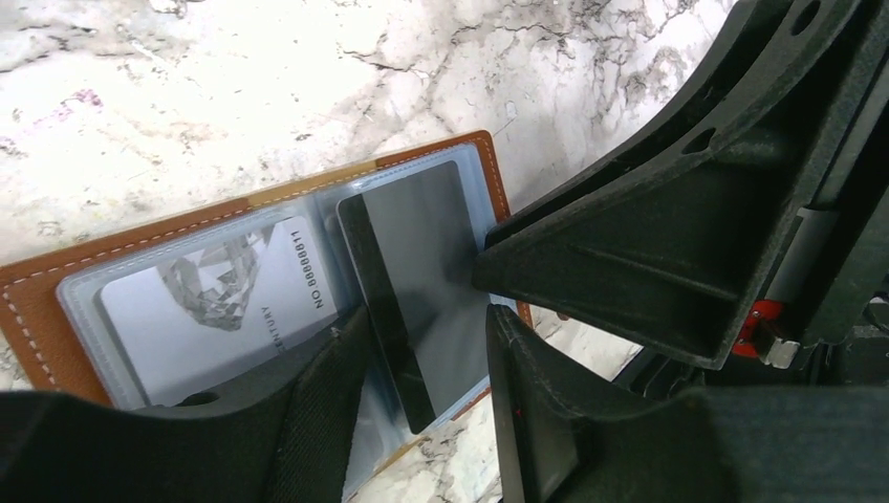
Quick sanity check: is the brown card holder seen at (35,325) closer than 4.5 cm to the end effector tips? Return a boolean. false
